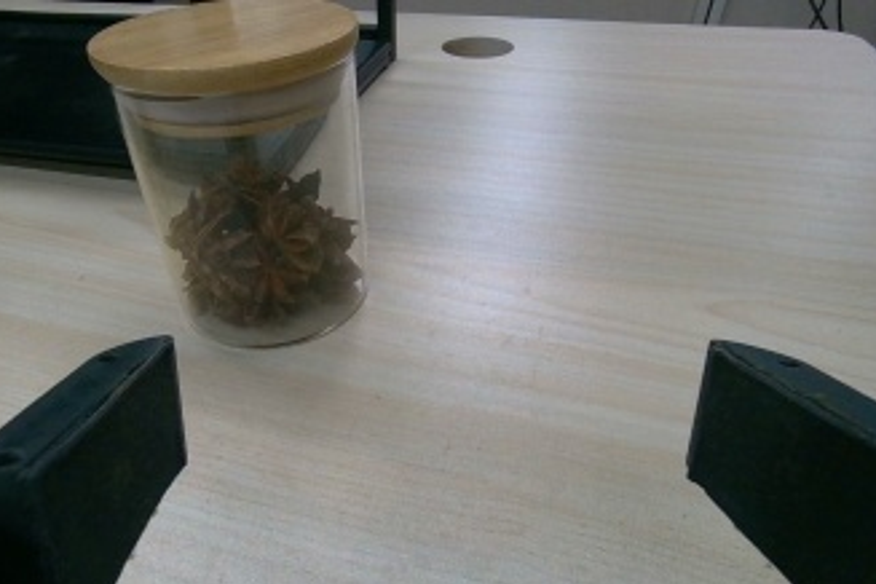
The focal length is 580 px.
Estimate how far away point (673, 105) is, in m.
0.313
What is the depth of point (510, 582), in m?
0.125
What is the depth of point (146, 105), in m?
0.135
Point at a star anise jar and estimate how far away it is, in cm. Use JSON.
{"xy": [229, 73], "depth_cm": 12.6}
